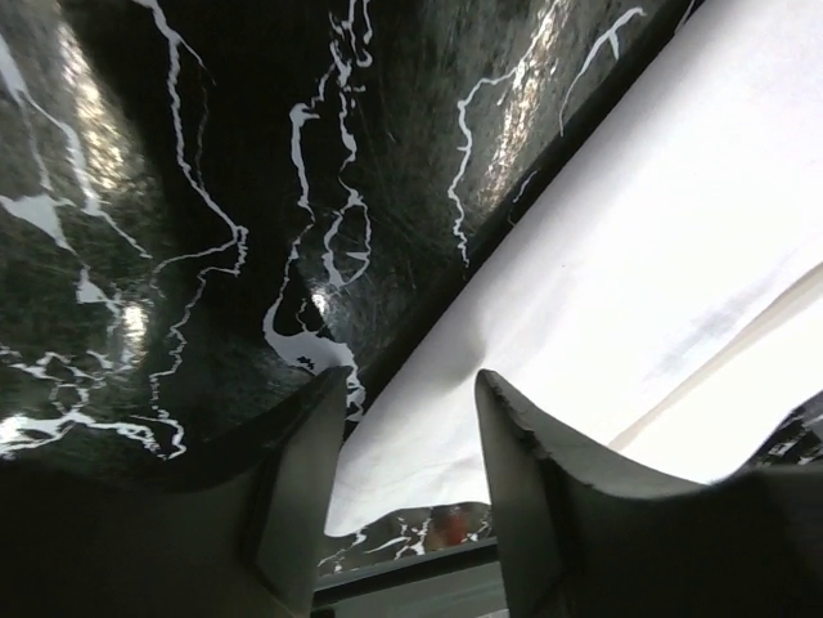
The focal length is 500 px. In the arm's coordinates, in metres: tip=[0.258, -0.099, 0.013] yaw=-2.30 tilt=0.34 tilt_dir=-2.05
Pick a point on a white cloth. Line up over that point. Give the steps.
White cloth: at (682, 219)
Where the gripper would land: (404, 372)
Gap right in the image ≈ 0.080 m
Gap up in the image ≈ 0.041 m
Image right, in the arm's axes = (cos(yaw), sin(yaw)) = (cos(-2.30), sin(-2.30)) = (-0.666, -0.746)
Image up, in the arm's axes = (-sin(yaw), cos(yaw)) = (0.746, -0.666)
Move = gap right · image right + gap up · image up = 0.080 · (-0.666, -0.746) + 0.041 · (0.746, -0.666) = (-0.023, -0.087) m
Target = tip + move = (0.258, -0.099) + (-0.023, -0.087) = (0.235, -0.186) m
Length of the move = √((-0.023)² + (-0.087)²) = 0.090 m
Lined up to begin with (within 0.02 m)? 0.090 ≥ 0.02, so no
